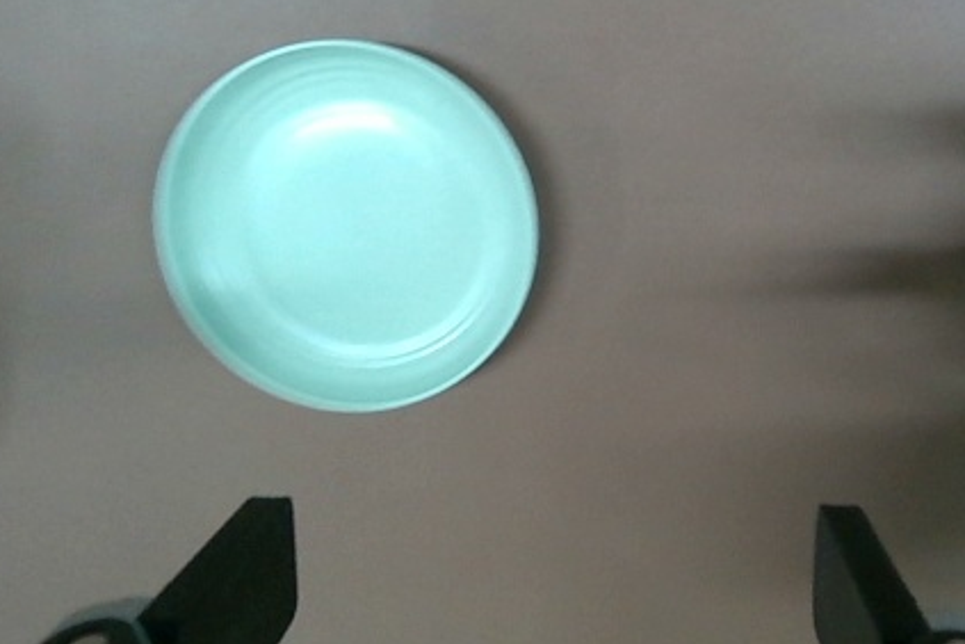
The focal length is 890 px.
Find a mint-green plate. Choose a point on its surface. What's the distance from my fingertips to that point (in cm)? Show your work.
Where the fingertips would meet: at (556, 554), depth: about 16.4 cm
Mint-green plate: at (347, 211), depth: about 48.0 cm
Ahead = object depth - fingertip depth = 48.0 - 16.4 = 31.6 cm
Right of the fingertips: about -13.3 cm
Down from the fingertips: about -6.7 cm
Straight-line distance = sqrt(ahead^2 + right^2 + down^2) = sqrt(31.6^2 + (-13.3)^2 + (-6.7)^2) = 34.9 cm
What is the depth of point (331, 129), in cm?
47.0
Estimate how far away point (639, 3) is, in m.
0.461
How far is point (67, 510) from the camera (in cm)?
52.5
